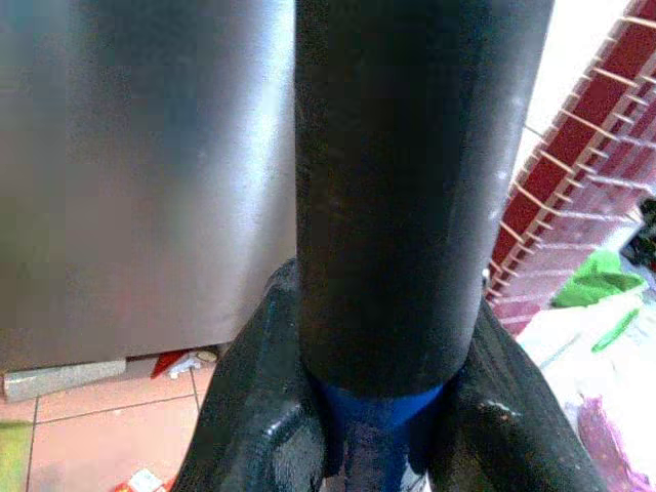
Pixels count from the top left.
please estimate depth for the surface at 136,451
30.5 inches.
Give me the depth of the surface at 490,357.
2.5 inches.
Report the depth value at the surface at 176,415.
33.3 inches.
